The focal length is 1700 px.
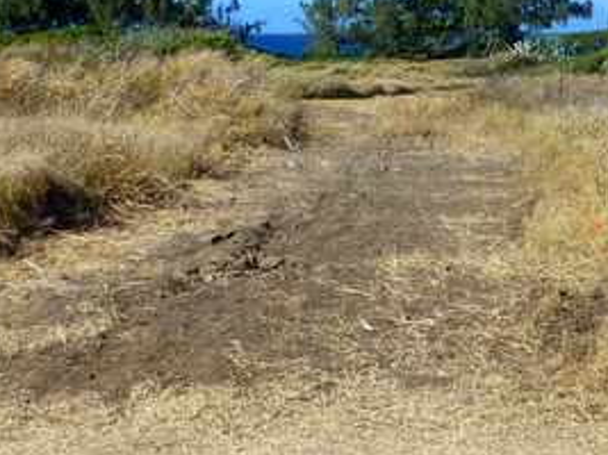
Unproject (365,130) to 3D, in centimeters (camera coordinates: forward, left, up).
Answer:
(1597, -58, 91)

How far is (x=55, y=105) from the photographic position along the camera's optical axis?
582 inches

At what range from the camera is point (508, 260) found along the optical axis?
8196 mm

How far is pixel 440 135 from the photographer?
15271 mm

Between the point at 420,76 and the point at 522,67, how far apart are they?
2.34 meters

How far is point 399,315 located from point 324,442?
1841 mm

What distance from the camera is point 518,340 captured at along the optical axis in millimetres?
6577

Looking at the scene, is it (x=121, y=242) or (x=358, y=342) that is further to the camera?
(x=121, y=242)

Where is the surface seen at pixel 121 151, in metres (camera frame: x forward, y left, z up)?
(10.83, 1.15, 0.48)

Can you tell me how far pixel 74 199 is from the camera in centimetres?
976

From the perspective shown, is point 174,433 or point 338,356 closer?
point 174,433

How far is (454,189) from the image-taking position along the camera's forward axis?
36.5 feet

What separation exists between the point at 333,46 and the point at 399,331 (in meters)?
30.5

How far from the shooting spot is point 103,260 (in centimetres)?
842

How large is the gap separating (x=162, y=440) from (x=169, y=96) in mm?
10352

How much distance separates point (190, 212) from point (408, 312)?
3248 millimetres

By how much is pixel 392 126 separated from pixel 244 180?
4.56 metres

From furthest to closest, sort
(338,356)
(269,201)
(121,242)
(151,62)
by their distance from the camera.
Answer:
(151,62), (269,201), (121,242), (338,356)

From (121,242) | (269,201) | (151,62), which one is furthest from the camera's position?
(151,62)

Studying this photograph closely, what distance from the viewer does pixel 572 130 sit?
524 inches

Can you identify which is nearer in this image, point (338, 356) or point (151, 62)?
point (338, 356)

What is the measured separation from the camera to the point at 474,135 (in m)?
14.9

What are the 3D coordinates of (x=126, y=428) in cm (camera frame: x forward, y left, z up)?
(540, 56, -64)
